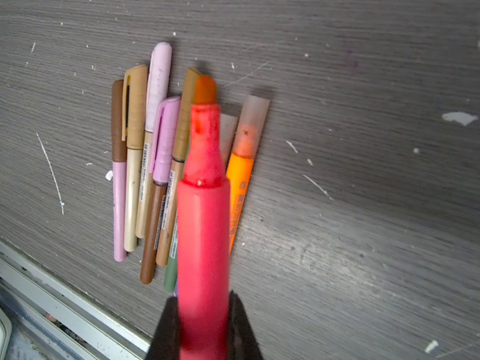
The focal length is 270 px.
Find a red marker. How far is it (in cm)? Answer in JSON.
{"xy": [204, 187], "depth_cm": 6.9}
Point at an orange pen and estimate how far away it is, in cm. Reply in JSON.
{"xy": [256, 106], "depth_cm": 16.7}
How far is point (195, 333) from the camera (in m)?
0.07
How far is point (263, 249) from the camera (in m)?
0.18
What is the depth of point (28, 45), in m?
0.26
